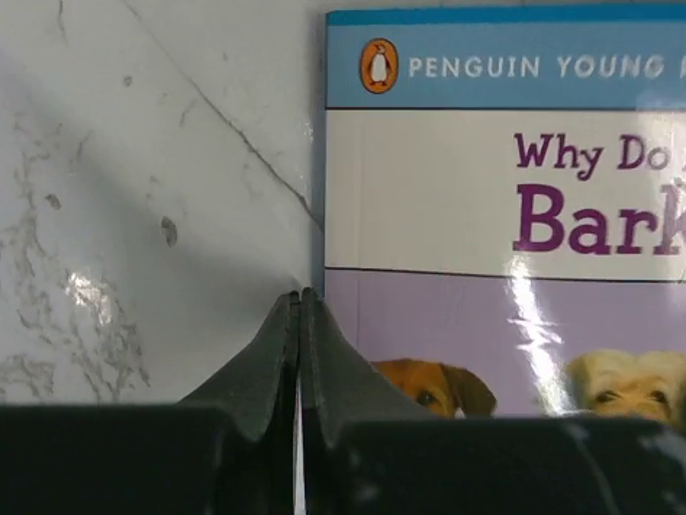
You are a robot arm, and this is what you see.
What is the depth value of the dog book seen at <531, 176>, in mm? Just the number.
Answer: 139
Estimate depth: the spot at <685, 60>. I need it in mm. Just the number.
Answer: 131
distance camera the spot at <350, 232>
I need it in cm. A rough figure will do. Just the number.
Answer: 15
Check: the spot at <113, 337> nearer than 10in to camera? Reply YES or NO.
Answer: YES
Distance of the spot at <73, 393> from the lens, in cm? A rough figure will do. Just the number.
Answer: 14
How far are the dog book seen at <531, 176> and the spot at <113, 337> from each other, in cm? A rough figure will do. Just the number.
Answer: 11
